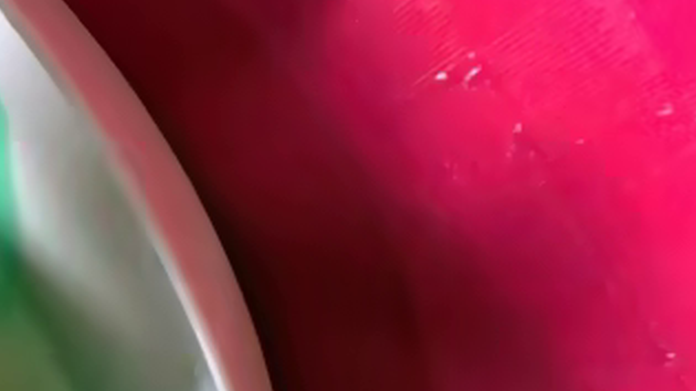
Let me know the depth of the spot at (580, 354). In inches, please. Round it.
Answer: 3
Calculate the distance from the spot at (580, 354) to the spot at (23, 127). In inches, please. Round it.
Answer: 3
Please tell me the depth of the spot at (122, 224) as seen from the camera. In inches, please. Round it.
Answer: 3
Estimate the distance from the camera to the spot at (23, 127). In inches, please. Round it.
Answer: 3
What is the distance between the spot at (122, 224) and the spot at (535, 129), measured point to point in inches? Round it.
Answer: 2
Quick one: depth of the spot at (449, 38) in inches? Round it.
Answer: 3
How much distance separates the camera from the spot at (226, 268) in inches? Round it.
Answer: 3
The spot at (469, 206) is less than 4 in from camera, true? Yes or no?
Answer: Yes
